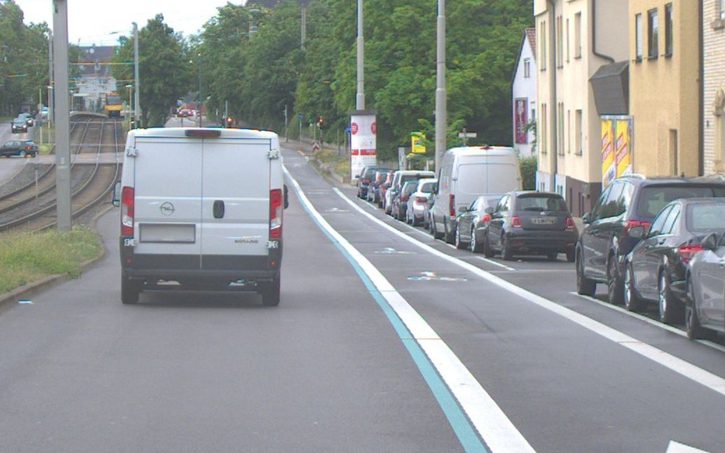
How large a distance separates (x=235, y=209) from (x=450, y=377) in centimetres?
1026

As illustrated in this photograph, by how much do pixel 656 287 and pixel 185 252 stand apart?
5852mm

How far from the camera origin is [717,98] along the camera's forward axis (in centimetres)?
5775

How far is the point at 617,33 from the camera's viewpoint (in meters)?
76.8

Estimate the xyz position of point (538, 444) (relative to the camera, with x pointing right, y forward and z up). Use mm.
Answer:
(1036, 14222, -1285)

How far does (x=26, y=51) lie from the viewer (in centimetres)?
3433

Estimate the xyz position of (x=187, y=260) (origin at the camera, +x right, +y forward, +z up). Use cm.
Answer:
(-211, 2887, -40)

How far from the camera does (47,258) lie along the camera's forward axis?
36.5m

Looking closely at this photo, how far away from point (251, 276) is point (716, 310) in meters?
6.63

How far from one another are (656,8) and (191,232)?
127 ft

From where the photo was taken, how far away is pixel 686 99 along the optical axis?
197 feet

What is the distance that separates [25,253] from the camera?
36395mm

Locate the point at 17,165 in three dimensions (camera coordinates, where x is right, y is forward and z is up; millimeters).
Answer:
(-4991, 34406, 880)

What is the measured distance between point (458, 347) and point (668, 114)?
42.2 meters

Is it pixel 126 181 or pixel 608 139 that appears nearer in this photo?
pixel 126 181

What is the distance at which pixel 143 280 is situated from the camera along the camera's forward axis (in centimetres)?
2931

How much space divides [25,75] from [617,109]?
44622 millimetres

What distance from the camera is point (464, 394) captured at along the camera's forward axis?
17.6 meters

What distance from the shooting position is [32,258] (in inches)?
1417

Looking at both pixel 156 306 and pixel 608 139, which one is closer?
pixel 156 306
